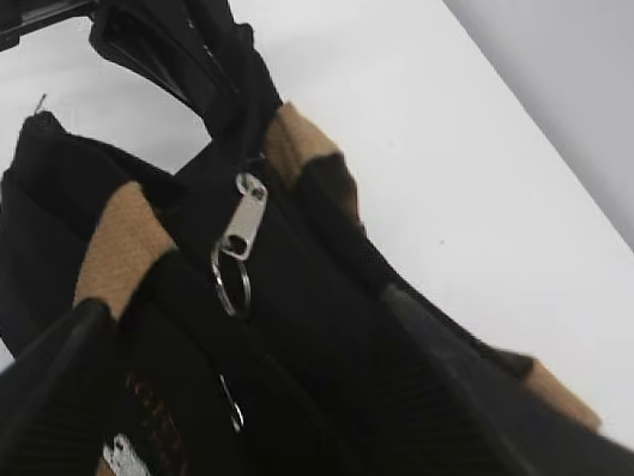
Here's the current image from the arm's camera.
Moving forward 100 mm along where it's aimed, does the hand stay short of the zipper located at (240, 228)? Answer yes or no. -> No.
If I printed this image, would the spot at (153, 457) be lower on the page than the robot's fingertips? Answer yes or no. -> Yes.
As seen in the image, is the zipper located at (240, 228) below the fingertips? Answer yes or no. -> No.
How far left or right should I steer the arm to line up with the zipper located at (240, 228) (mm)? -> Left: 1 mm.
